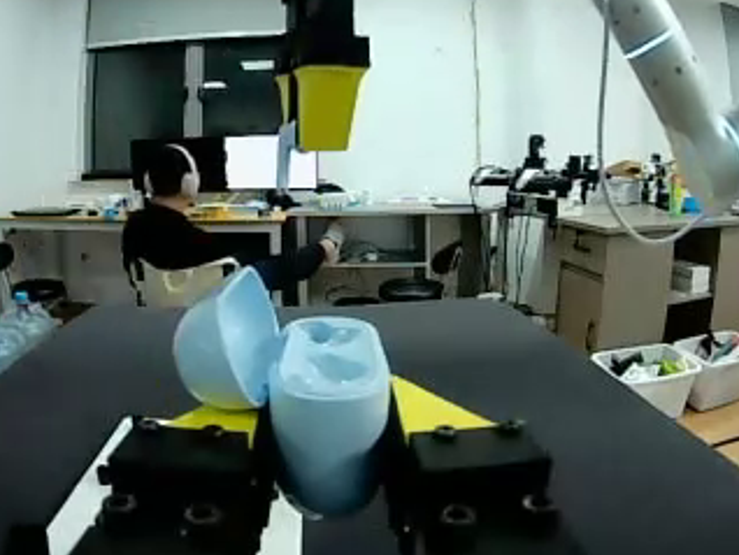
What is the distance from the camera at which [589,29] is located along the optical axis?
9.123ft

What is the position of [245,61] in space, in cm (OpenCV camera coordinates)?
(-80.1, -139.1, 287.9)

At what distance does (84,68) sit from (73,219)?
1.33 metres

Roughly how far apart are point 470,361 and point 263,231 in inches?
72.36

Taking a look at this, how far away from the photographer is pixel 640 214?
6.364ft

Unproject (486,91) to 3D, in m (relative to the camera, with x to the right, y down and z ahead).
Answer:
(0.773, -1.165, 2.916)

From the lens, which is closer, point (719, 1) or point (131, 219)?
point (131, 219)

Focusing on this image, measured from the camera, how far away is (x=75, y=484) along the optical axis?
0.29 metres

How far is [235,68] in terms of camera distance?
2883mm

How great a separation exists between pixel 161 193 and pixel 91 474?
1.61m

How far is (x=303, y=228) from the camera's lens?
247.4 cm

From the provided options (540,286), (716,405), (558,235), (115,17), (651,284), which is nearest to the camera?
(716,405)

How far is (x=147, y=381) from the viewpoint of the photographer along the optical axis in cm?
48.0

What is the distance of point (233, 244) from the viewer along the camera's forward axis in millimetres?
2194

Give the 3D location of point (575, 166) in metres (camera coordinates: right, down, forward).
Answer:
(0.878, -0.441, 1.907)

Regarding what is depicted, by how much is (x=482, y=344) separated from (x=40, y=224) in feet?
7.81

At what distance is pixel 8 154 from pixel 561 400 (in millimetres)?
3025

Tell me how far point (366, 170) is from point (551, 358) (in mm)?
2500

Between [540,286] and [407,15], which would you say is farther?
[407,15]

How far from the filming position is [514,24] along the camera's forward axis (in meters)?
2.85

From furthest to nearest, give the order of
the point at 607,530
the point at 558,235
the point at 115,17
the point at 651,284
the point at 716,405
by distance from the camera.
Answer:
the point at 115,17
the point at 558,235
the point at 651,284
the point at 716,405
the point at 607,530

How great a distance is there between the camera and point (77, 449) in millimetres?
335

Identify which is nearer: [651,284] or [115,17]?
[651,284]
